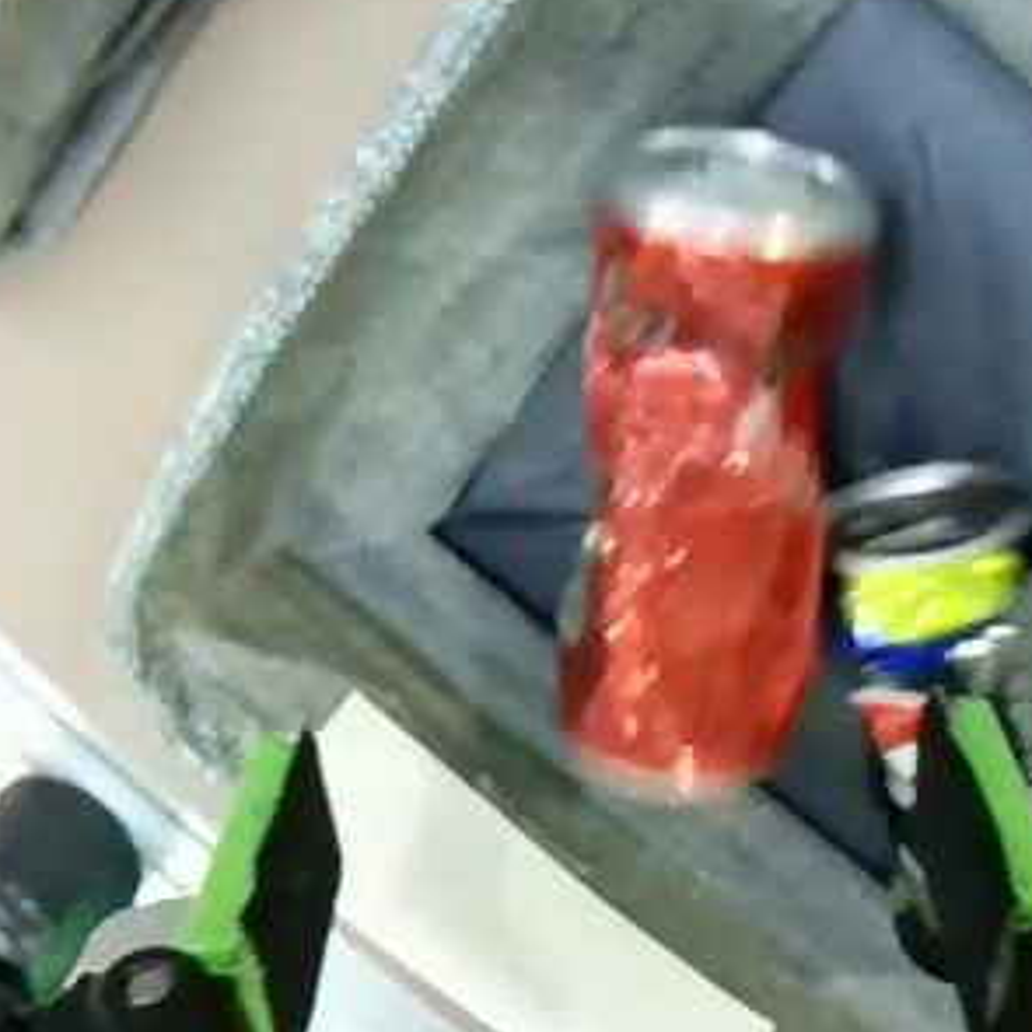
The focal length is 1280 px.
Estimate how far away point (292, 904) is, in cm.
12.3
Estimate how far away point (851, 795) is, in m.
0.31
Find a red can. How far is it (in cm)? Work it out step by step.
Pixel: (704, 463)
Opposite edges: (594, 453), (820, 472)
Apparent span = √((820 - 594)² + (472 - 453)²) = 227 px
Actual span ≈ 4.1 cm
Distance from the camera = focal length · actual span / apparent span = 1280 · 4.1 / 227 = 23.1 cm
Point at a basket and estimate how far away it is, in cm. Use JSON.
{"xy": [379, 379], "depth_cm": 27.6}
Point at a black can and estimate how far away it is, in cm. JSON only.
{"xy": [949, 610], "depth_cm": 25.2}
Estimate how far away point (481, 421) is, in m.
0.29
